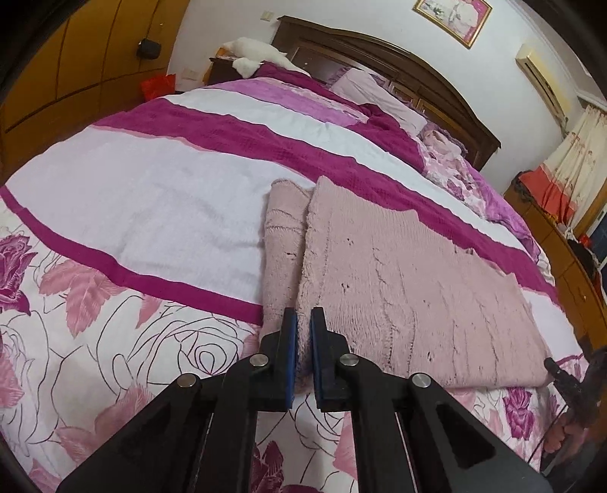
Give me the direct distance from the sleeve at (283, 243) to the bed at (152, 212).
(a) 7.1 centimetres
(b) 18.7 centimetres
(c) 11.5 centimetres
c
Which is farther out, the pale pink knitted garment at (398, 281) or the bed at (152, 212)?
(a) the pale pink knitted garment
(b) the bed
a
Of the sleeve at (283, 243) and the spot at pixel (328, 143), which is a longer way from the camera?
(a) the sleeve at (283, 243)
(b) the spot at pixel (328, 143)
b
